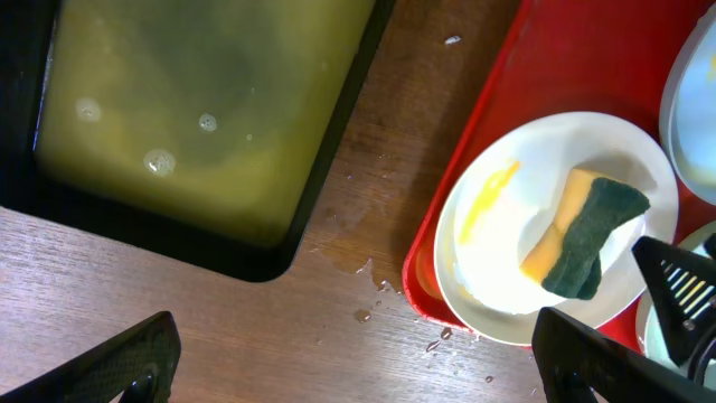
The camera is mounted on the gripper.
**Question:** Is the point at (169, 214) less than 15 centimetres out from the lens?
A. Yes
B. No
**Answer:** B

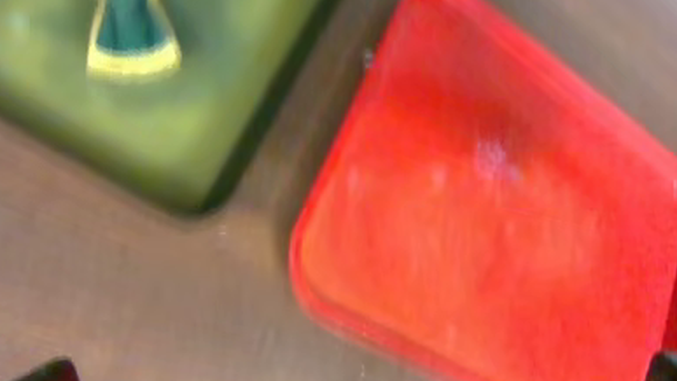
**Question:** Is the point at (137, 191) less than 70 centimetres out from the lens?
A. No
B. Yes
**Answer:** B

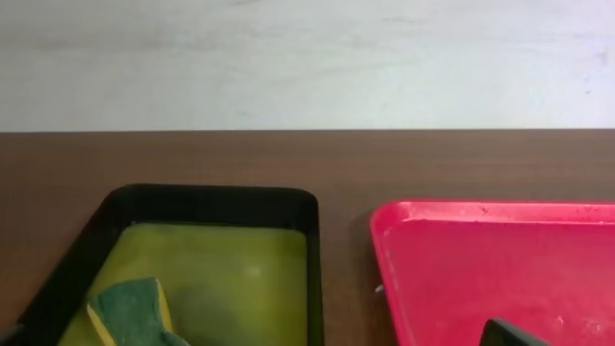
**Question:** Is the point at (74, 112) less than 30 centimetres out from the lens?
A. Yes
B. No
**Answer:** B

